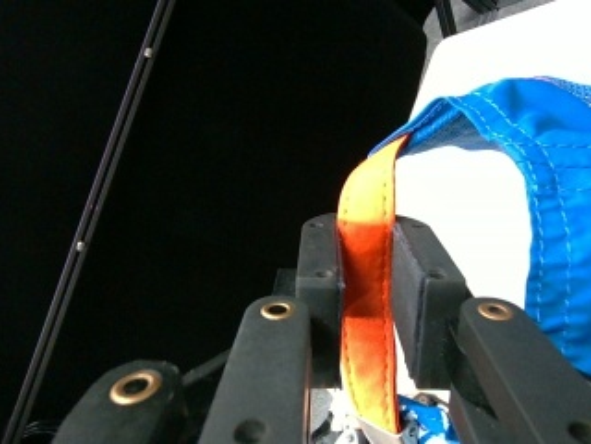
In the real scene, the point at <4, 369> and the point at <102, 278> are separated by twelve inches, point to point.
In camera coordinates, the point at <292, 169> has a depth of fifty-one inches.
Out of the point at <4, 369> and the point at <325, 306>, the one further from the camera is the point at <4, 369>.
The picture puts the point at <109, 187> at a depth of forty-three inches.
The real-world distance between the point at <109, 187> and the point at <135, 135> is approximately six inches.
